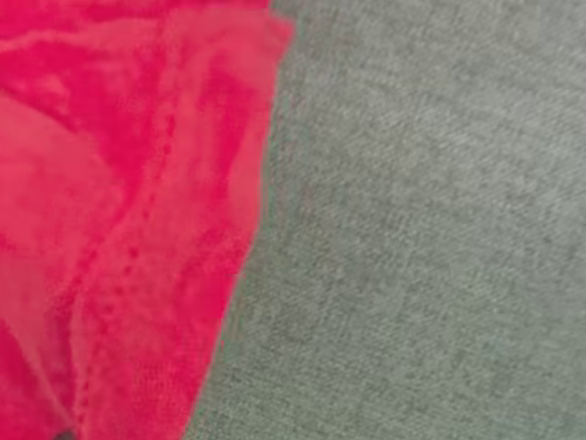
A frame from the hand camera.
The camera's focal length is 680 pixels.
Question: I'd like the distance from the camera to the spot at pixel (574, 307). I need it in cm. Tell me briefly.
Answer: From where the picture was taken, the spot at pixel (574, 307) is about 14.1 cm away.

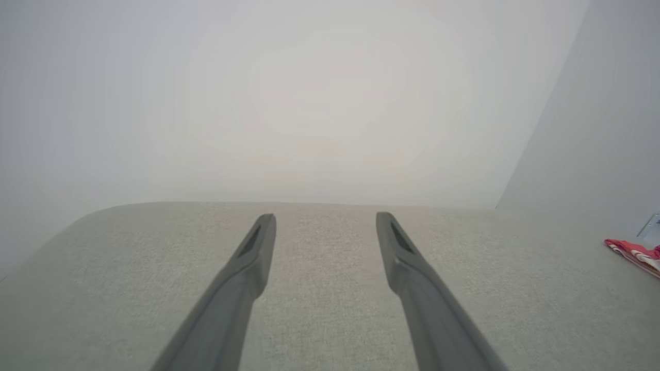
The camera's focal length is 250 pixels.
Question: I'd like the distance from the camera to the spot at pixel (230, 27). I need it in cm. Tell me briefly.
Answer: From where the picture was taken, the spot at pixel (230, 27) is about 45.5 cm away.

